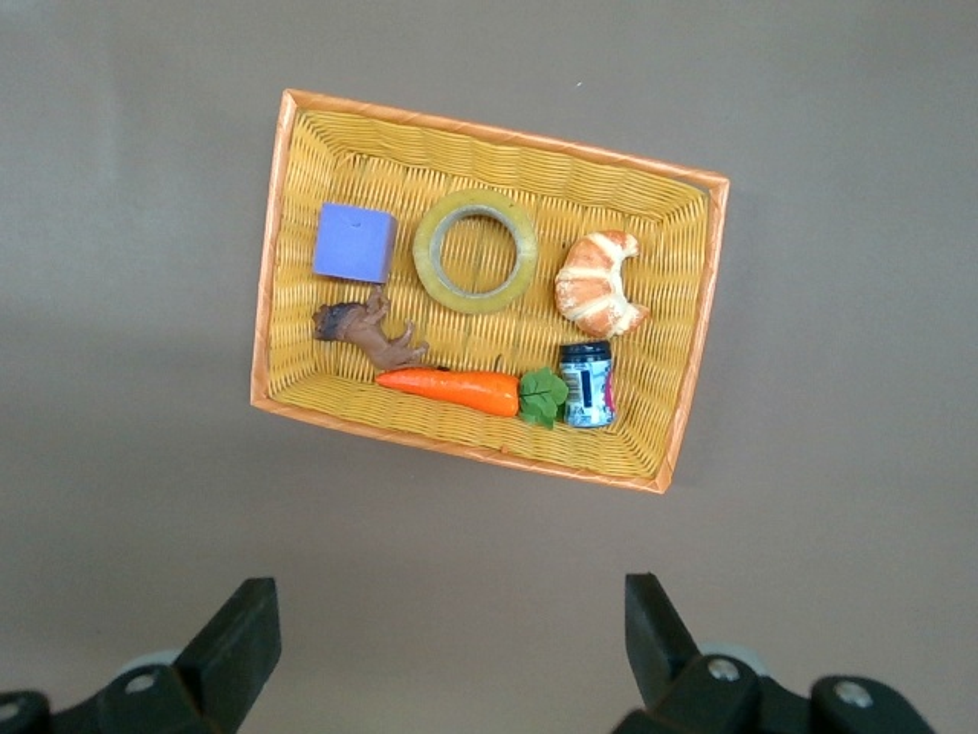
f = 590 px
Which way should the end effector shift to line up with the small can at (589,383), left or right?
right
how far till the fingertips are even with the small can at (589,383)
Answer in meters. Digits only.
0.381
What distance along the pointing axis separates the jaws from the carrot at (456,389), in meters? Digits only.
0.405
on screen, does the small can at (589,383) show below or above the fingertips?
above
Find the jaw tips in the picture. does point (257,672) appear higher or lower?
lower
